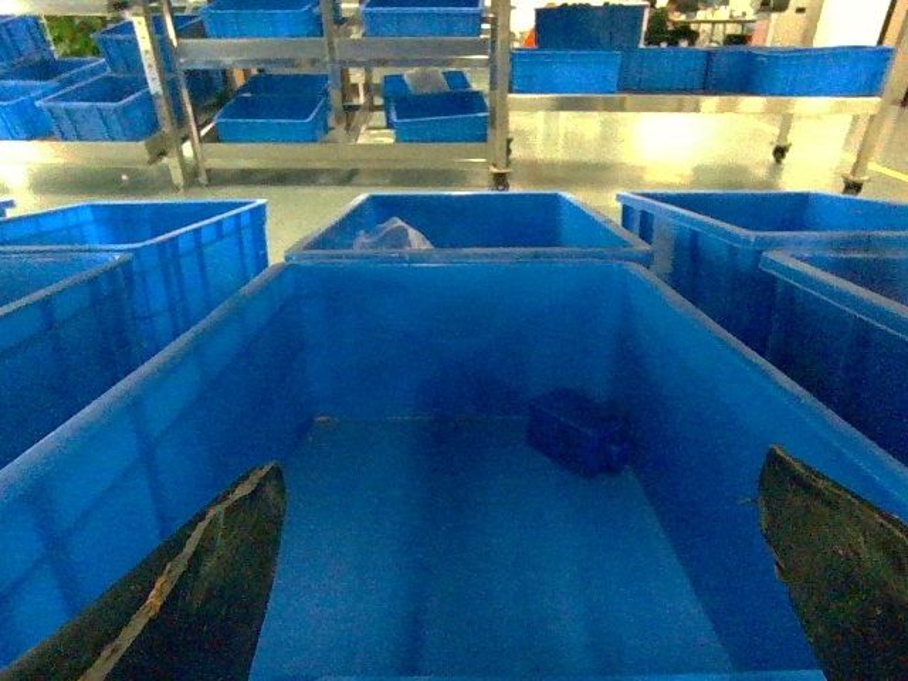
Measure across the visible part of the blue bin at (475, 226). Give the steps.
True size ≈ 34.4 cm
Endpoints: (330, 225), (622, 228)
Apparent size = √((622 - 330)² + (228 - 225)²) = 292 px
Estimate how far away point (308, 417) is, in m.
0.534
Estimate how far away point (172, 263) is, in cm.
65.0
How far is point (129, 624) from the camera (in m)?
0.064
